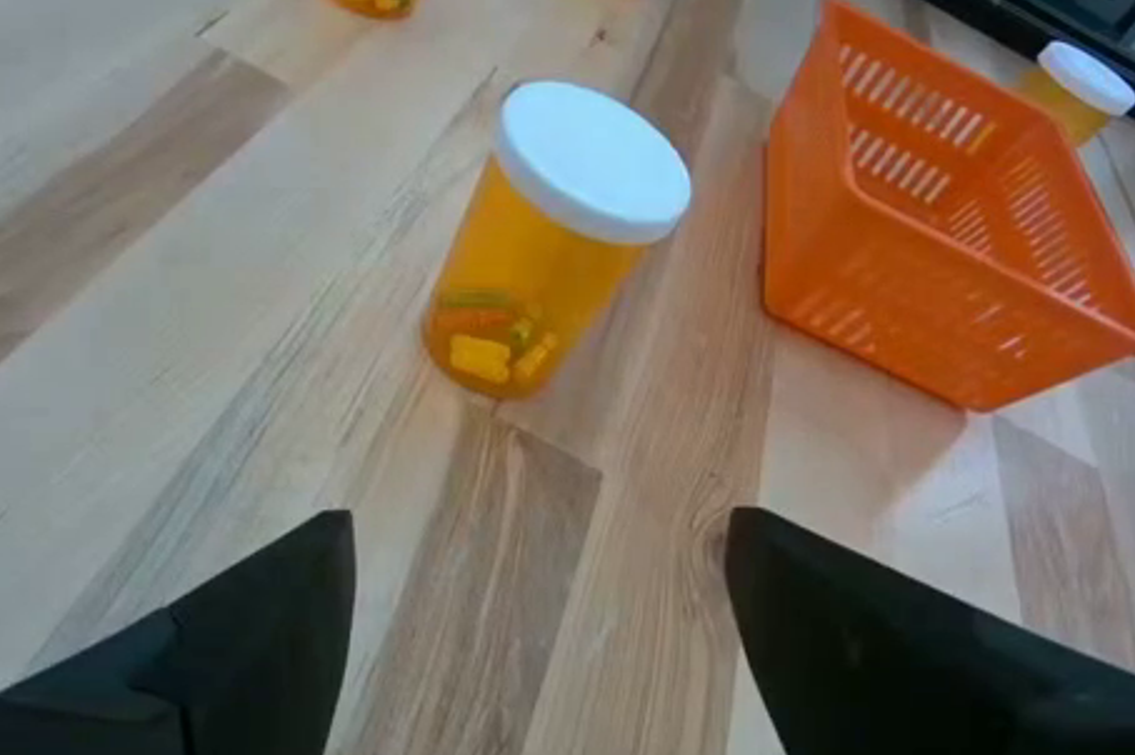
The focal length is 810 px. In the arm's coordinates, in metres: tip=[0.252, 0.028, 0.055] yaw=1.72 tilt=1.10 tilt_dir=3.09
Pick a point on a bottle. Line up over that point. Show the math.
Bottle: pixel (548, 241)
Spot straight below the gripper: (406, 714)
Offset right in the picture ≈ 0.009 m
Offset up in the picture ≈ 0.081 m
Picture right, in the arm's axes = (cos(yaw), sin(yaw)) = (cos(1.72), sin(1.72)) = (-0.149, 0.989)
Picture up, in the arm's axes = (-sin(yaw), cos(yaw)) = (-0.989, -0.149)
Move = offset right * picture right + offset up * picture up = 0.009 * (-0.149, 0.989) + 0.081 * (-0.989, -0.149) = (-0.081, -0.003) m
Target = tip + move = (0.252, 0.028) + (-0.081, -0.003) = (0.171, 0.025) m
Distance to move = sqrt((-0.081)^2 + (-0.003)^2) = 0.081 m
Lined up before the move (within 0.02 m)? 0.081 >= 0.02, so no
